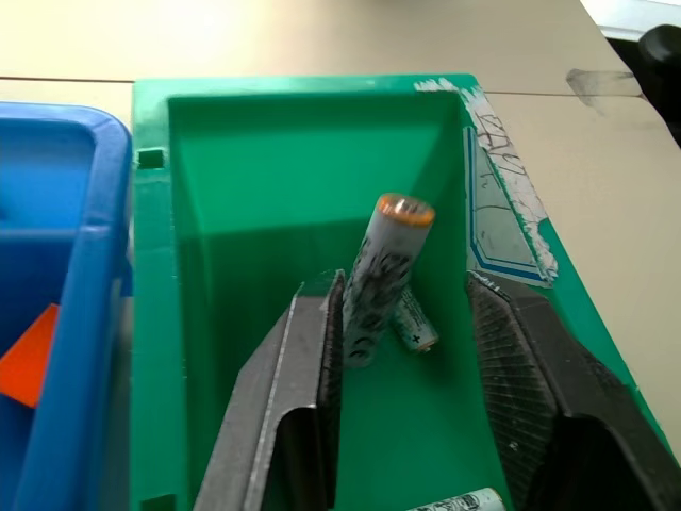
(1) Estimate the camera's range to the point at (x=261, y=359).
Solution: Around 6.6 centimetres.
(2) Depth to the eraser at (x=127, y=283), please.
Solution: The camera can't see the eraser from here.
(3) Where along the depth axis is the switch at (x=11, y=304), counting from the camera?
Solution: I'd need a view that shows the switch, and this one doesn't.
